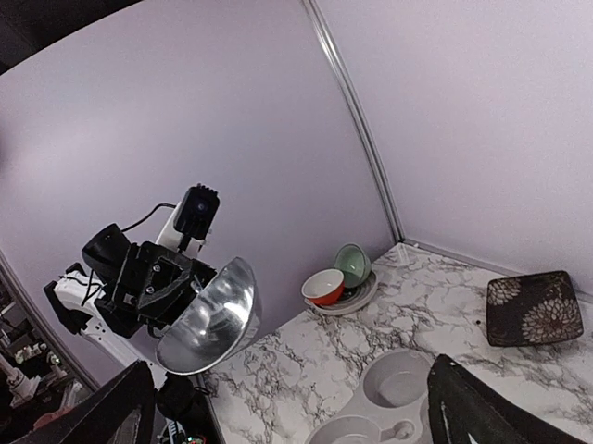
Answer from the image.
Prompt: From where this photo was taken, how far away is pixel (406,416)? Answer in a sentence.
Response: From the lens, pixel (406,416) is about 39.8 cm away.

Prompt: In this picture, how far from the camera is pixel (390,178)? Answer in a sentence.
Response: From the lens, pixel (390,178) is about 92.9 cm away.

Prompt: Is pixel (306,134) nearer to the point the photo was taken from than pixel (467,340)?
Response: No.

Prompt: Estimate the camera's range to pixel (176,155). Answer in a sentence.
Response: The estimated depth of pixel (176,155) from the camera is 71.7 cm.

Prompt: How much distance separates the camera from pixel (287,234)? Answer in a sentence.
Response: The camera sees pixel (287,234) at a depth of 86.1 cm.

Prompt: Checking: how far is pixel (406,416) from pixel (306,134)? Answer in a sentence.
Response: Pixel (306,134) lies at a distance from pixel (406,416) of about 70.8 cm.

